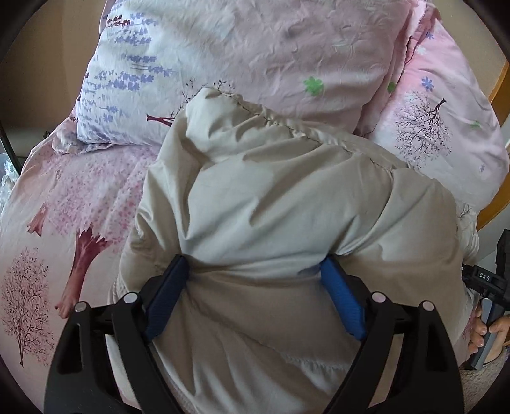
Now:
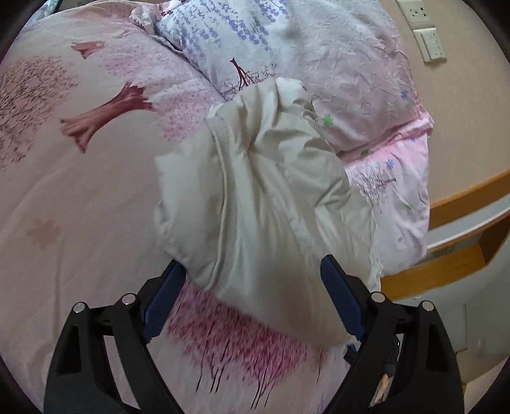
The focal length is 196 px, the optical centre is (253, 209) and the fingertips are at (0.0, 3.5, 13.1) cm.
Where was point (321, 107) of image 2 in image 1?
[292, 77]
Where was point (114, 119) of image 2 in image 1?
[84, 283]
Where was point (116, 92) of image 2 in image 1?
[73, 252]
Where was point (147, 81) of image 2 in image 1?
[91, 216]
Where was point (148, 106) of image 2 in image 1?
[102, 244]
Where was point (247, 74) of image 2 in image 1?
[173, 118]
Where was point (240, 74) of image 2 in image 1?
[168, 123]
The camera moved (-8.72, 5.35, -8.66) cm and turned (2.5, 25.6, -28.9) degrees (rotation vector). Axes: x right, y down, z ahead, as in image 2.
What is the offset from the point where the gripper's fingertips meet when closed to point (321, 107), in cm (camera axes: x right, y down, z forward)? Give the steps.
In image 1: (292, 77)
Lens distortion: significant, but it mostly cancels in the depth
With the camera's turn undone = (292, 77) rotated by (-2.5, -25.6, 28.9) degrees = (260, 107)
Disparity in x = 260 - 321 = -61 px
Pixels from centre = 260 - 253 = 7 px
Depth = (focal length * move right - pixels from centre * move ahead) / disparity = (196 * (-8.72) - 7 * (-8.66)) / (-61) = (-1709.12 - (-60.62)) / (-61) = -1648.5 / (-61) = 27.0 cm
Right of the camera ~ 11.0 cm
Down from the camera ~ -16.5 cm
From the fingertips = (right, down, depth) - fingertips = (11.0, -16.5, 27.0) - (0.0, 3.5, 13.1) = (11.0, -20.0, 13.9) cm
Between the fingers? no
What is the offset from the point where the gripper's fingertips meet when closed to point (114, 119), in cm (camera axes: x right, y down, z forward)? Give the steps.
In image 1: (84, 283)
Lens distortion: too large to triangulate
Depth ~ 12.2 cm
Right of the camera ~ -11.8 cm
Down from the camera ~ -7.6 cm
From the fingertips = (right, down, depth) - fingertips = (-11.8, -7.6, 12.2) - (0.0, 3.5, 13.1) = (-11.8, -11.1, -0.9) cm
Between the fingers? no
